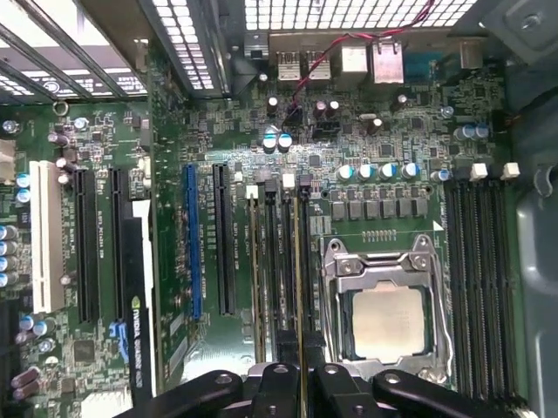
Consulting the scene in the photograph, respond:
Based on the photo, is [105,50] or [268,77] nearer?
[105,50]

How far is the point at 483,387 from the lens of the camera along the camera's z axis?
0.211 meters

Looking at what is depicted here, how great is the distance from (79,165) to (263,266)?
0.417ft

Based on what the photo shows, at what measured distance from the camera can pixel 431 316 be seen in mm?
210

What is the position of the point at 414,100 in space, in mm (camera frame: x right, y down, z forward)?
(87, -72, 220)

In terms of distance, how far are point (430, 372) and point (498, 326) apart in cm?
5.3

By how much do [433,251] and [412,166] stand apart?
2.14 inches

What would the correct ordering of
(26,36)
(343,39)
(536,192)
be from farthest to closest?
1. (536,192)
2. (343,39)
3. (26,36)

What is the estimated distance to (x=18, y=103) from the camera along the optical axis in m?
0.204

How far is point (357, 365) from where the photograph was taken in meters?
0.205

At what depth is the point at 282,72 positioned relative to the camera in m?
0.200

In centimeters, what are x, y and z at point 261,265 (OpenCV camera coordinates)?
(-1.1, 3.1, 20.9)

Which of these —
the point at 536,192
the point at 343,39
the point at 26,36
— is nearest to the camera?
the point at 26,36

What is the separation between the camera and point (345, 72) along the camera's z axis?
0.629ft

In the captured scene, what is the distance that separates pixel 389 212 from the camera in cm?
21.1

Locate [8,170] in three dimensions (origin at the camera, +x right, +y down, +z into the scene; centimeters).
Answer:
(-15.7, -2.5, 19.8)

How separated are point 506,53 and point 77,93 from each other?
260 mm

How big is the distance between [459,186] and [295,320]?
0.131 metres

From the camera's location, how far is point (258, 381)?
0.112 meters

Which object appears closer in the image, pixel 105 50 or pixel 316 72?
pixel 105 50

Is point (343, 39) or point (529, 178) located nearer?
point (343, 39)

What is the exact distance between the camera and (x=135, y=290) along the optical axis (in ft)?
0.457

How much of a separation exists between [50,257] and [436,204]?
0.232 m
